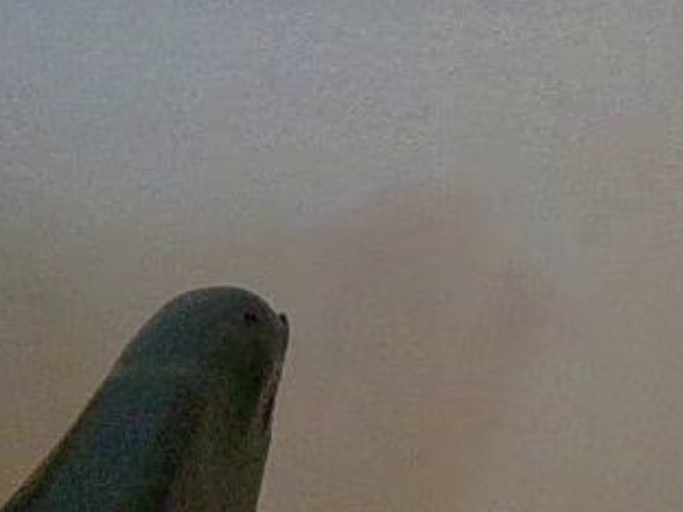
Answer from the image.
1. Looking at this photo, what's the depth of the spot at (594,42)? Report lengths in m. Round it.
0.32 m
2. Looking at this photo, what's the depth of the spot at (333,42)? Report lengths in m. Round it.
0.35 m
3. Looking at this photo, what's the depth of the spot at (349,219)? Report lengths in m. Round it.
0.40 m
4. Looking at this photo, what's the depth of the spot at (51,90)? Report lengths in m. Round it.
0.39 m
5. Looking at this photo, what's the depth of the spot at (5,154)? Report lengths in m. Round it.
0.42 m
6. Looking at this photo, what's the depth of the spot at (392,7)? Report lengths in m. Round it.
0.33 m
